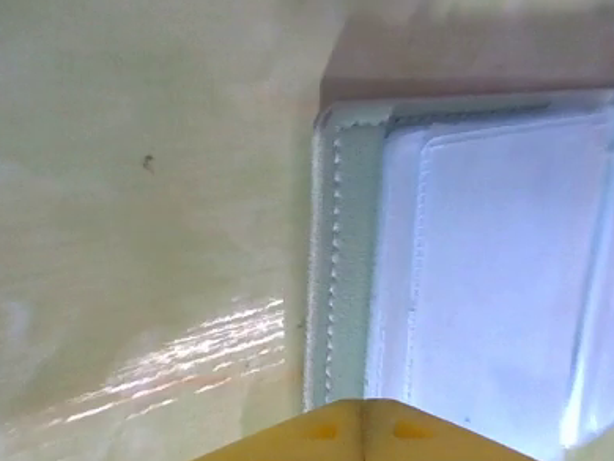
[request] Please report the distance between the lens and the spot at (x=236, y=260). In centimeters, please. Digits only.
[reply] 10.7
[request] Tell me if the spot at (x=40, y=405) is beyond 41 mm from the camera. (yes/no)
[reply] yes
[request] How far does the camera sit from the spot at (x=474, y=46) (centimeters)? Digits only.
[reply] 11.8
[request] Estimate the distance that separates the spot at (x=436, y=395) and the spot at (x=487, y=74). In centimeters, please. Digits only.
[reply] 6.8
